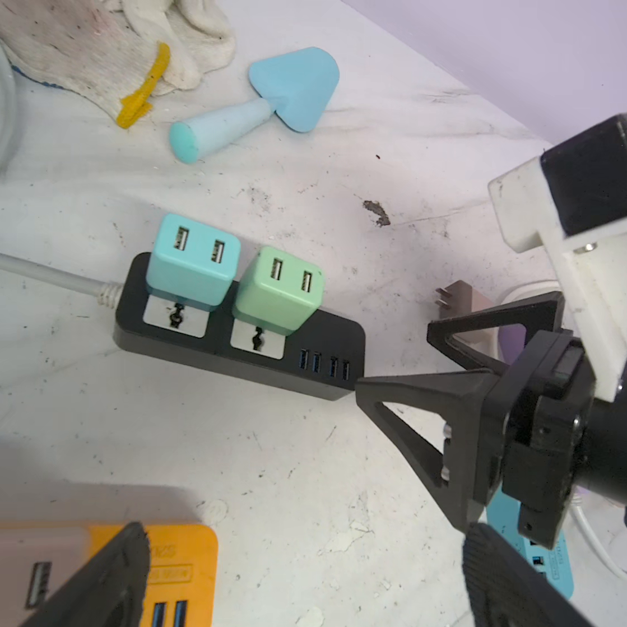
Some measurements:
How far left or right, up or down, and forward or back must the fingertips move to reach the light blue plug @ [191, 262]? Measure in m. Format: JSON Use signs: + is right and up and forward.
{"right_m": -0.057, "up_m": 0.033, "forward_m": 0.117}

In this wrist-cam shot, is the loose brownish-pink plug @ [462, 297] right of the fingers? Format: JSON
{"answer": true}

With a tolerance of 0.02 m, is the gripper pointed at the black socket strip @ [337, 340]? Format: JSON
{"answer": false}

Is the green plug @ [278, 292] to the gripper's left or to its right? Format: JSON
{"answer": "left"}

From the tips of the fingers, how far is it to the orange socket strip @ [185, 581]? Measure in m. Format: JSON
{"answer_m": 0.120}

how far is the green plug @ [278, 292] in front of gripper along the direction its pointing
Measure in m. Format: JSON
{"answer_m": 0.126}

